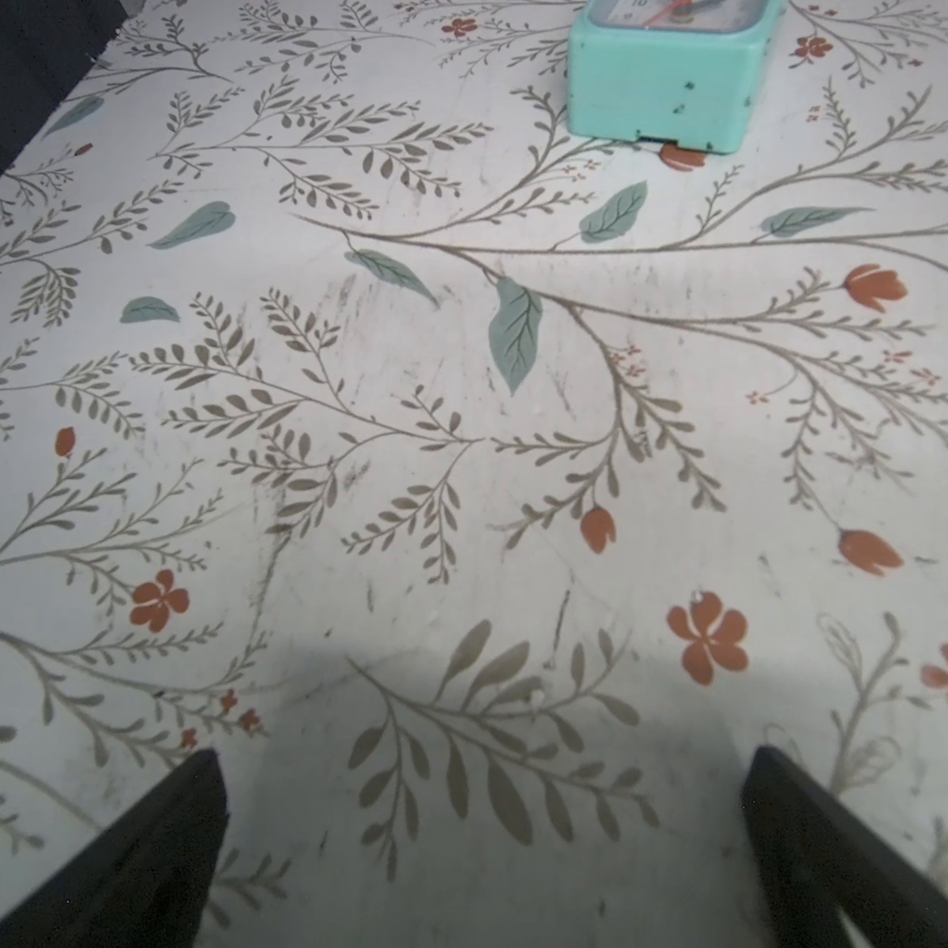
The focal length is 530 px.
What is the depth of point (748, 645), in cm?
10.9
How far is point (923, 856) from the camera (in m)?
0.091
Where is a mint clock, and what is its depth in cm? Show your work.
Location: (668, 73)
Endpoints: (567, 77), (762, 77)
Size in the image = 762 - 567 = 195 px
Real size ≈ 5.9 cm
Depth = focal length * real size / size in the image = 530 * 5.9 / 195 = 16.0 cm
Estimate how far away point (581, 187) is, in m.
0.178
